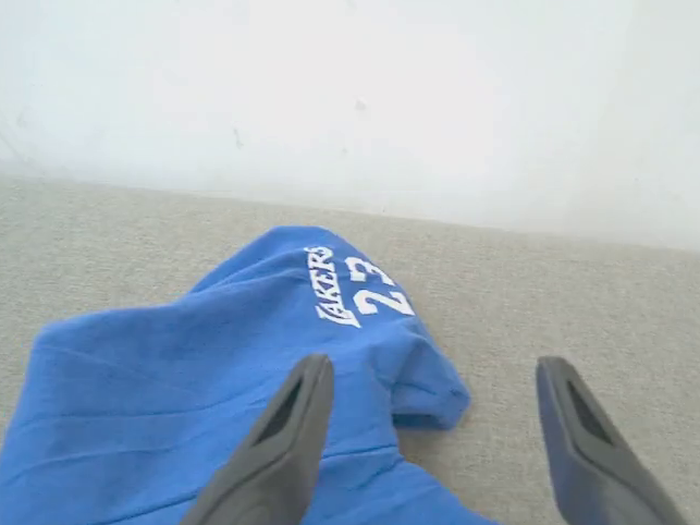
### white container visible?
No

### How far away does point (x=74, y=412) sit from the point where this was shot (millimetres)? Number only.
195

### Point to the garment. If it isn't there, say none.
(x=200, y=425)

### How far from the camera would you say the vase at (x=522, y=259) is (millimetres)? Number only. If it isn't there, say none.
none

